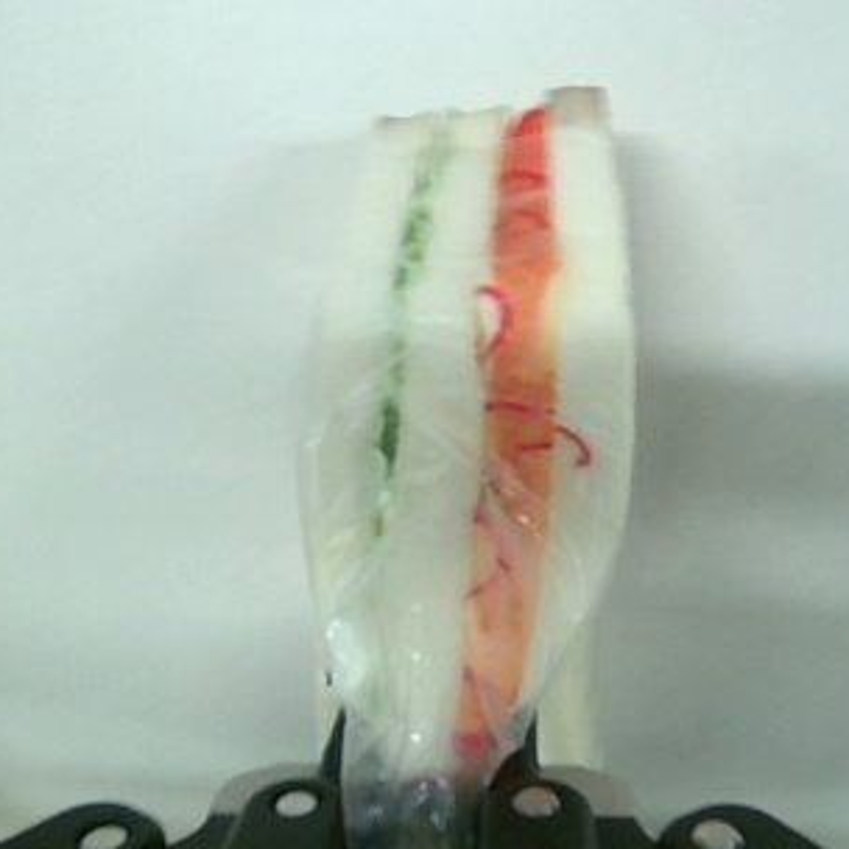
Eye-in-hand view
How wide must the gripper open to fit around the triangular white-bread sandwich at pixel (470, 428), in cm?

I'd say 4.5 cm.

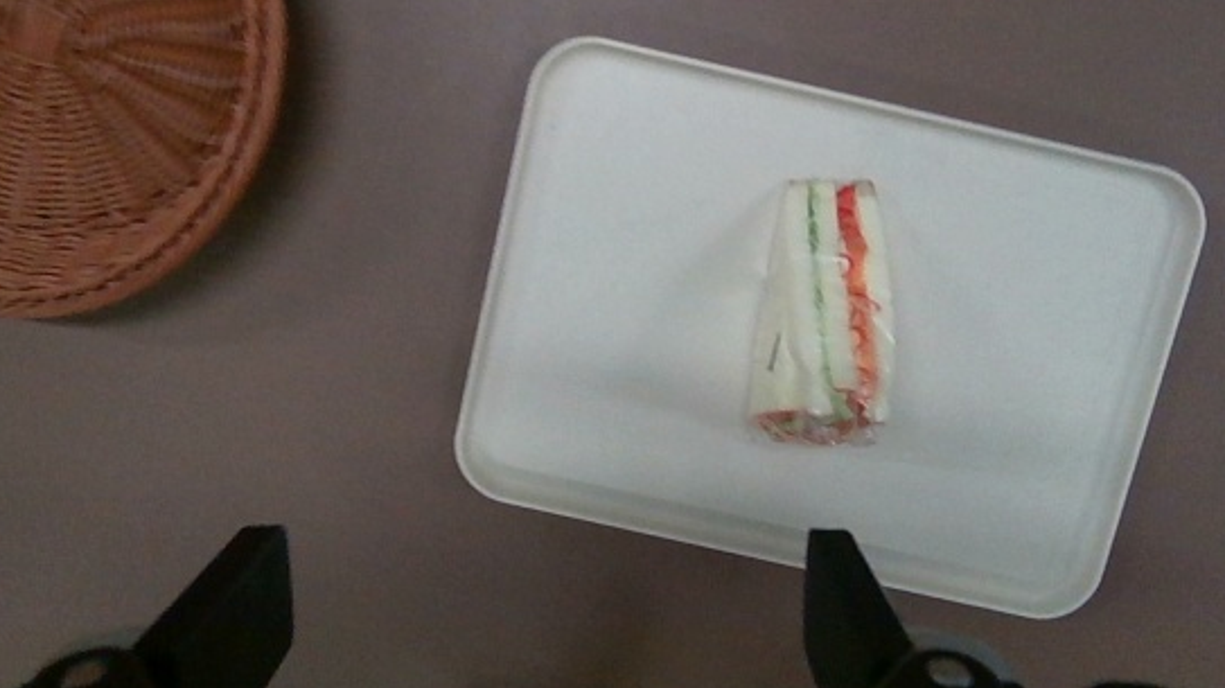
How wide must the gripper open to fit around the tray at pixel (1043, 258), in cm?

I'd say 26.7 cm.

